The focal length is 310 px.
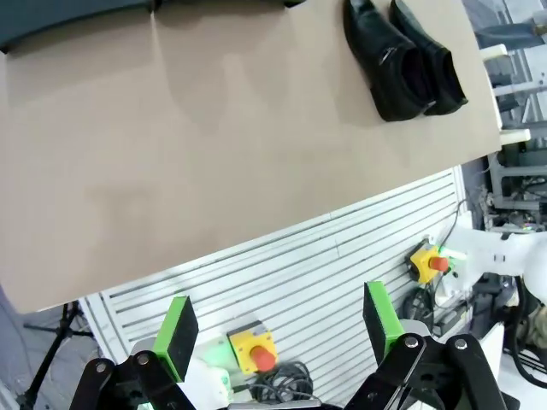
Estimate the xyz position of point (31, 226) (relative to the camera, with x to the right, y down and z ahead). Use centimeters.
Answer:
(-31.9, 2.1, 31.2)

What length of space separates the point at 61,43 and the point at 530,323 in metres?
3.05

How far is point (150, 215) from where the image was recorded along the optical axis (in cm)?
38.2

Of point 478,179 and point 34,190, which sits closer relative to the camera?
point 34,190

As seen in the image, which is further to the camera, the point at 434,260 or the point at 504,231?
the point at 504,231

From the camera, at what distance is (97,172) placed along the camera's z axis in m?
0.35

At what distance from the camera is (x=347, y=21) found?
0.48m

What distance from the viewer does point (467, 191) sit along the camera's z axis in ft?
6.74

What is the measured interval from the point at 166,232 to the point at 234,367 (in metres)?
0.35

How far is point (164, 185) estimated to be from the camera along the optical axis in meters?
0.39

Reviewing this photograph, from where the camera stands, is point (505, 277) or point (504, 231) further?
point (504, 231)

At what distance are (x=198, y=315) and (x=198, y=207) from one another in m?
0.25

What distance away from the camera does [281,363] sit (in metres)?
0.63

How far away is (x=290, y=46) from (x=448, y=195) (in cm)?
66.4

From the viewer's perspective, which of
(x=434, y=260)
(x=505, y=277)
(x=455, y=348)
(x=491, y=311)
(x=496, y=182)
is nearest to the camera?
(x=455, y=348)

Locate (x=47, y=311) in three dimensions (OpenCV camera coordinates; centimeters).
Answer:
(-96.1, 42.1, 99.8)

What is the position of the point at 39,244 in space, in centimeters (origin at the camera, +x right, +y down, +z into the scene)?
(-30.8, 4.4, 31.8)

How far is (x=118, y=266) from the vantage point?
1.203ft

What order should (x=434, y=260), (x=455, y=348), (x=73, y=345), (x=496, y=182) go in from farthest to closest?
(x=496, y=182), (x=73, y=345), (x=434, y=260), (x=455, y=348)

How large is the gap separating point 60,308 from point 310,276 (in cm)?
108.3

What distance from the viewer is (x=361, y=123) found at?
51.7 cm

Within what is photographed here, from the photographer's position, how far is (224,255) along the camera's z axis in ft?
1.87

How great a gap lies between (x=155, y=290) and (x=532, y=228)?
2.67 m
